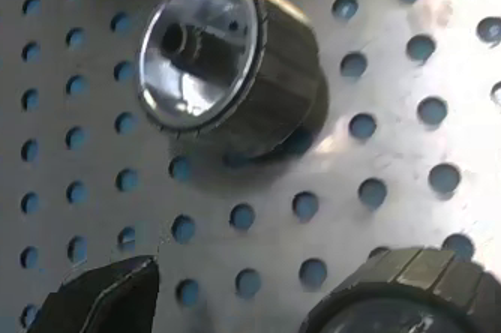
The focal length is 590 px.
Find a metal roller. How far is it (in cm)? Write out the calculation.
Position in the image: (227, 51)
Edges: (144, 33), (316, 91)
Size in the image = sqrt((316 - 144)^2 + (91 - 33)^2) = 182 px
True size ≈ 4.1 cm
Depth = focal length * true size / size in the image = 590 * 4.1 / 182 = 13.3 cm
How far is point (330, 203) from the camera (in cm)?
13.1
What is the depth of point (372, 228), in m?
0.127
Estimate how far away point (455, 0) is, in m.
0.130
